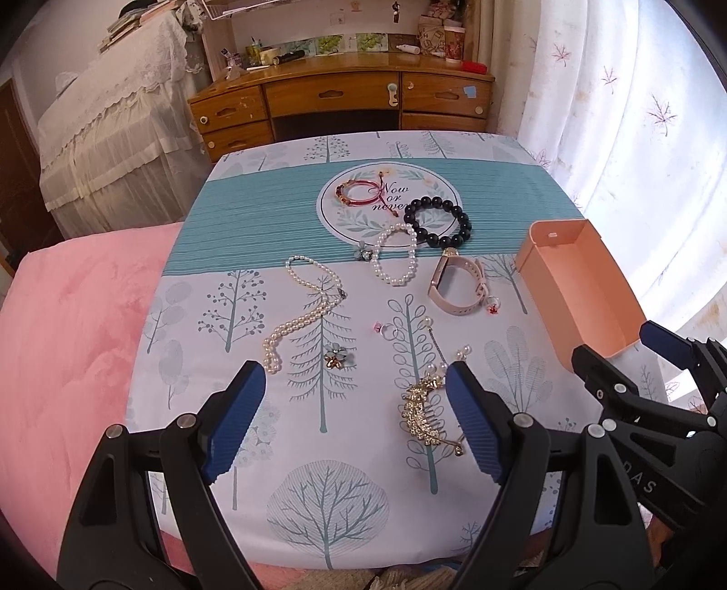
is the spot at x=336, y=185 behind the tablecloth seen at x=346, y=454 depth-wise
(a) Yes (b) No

a

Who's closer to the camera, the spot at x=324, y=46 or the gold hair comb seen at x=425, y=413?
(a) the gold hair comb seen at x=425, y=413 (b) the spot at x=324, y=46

a

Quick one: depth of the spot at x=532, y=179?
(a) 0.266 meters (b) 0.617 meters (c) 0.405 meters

c

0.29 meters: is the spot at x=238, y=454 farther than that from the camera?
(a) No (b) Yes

a

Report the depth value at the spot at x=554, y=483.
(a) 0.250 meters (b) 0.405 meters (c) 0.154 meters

c

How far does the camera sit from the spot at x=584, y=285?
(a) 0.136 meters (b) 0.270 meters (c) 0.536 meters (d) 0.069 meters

b

